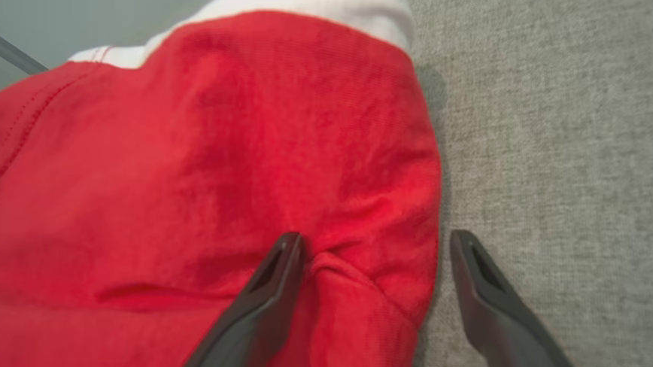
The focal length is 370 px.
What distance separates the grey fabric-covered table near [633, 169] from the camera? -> around 3in
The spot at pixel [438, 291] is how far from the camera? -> around 4in
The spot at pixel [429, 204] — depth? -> around 4in
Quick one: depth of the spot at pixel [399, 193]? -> around 4in
